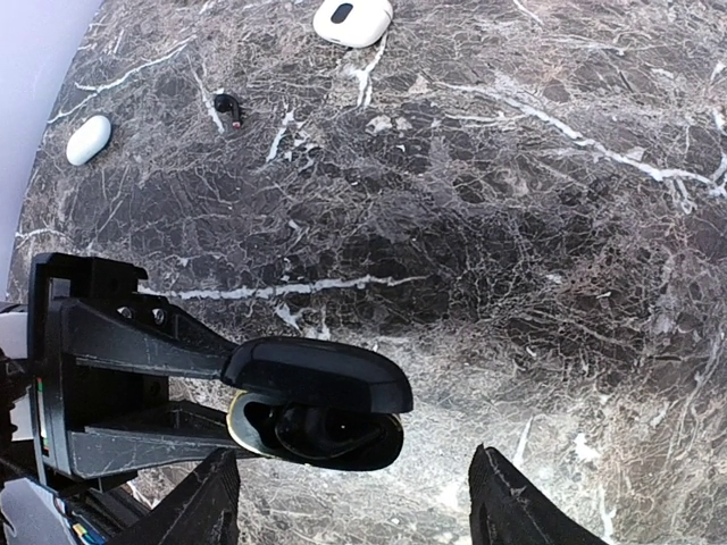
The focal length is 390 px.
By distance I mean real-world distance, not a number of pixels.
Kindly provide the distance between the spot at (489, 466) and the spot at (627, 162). 18.9cm
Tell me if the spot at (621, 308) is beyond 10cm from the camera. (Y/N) Y
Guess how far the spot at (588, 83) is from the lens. 18.6cm
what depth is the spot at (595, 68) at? 18.5cm
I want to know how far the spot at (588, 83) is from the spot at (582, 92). 0.9cm
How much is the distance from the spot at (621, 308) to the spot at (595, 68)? 14.5cm
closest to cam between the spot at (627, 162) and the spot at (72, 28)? The spot at (627, 162)
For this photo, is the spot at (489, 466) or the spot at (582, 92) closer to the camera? The spot at (489, 466)
